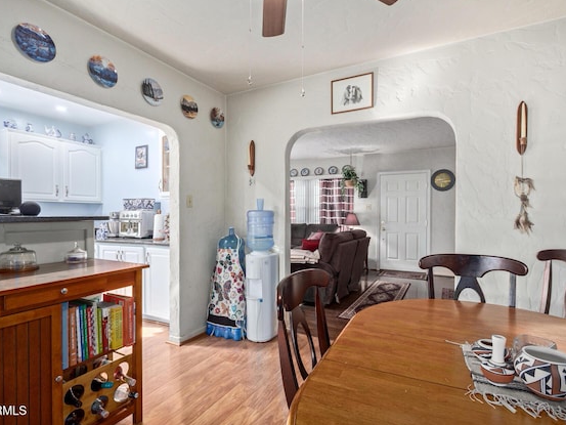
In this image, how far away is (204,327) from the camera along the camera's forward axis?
3.18 meters

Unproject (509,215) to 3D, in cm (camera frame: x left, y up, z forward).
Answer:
(-159, -2, 221)

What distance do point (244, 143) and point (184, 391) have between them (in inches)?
90.7

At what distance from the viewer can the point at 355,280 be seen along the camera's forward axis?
4.88 metres

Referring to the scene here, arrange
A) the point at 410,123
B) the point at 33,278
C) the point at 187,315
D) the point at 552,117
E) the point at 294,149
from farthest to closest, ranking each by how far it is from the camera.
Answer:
the point at 294,149, the point at 410,123, the point at 187,315, the point at 552,117, the point at 33,278

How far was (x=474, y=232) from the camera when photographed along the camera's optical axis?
232cm

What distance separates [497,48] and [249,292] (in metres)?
2.75

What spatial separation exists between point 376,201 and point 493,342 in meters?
6.09

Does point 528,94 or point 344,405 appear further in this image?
point 528,94

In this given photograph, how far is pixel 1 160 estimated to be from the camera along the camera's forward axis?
12.0 ft

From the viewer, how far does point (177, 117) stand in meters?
2.85

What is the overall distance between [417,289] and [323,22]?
4226 millimetres

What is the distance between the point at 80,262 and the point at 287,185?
6.15ft

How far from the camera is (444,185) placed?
20.2ft

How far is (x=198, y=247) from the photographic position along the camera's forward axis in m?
3.09

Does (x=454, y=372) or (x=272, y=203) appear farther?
(x=272, y=203)

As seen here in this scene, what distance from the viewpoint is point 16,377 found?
4.38 ft

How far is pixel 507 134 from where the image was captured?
2.20 meters

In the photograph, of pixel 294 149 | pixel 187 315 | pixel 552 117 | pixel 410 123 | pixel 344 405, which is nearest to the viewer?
pixel 344 405

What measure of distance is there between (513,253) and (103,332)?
8.71 feet

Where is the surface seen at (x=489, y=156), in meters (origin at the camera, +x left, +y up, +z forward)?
(-1.48, 0.40, 2.25)

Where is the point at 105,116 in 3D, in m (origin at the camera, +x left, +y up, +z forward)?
(2.35, 1.28, 4.14)

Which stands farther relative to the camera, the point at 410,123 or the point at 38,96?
the point at 410,123
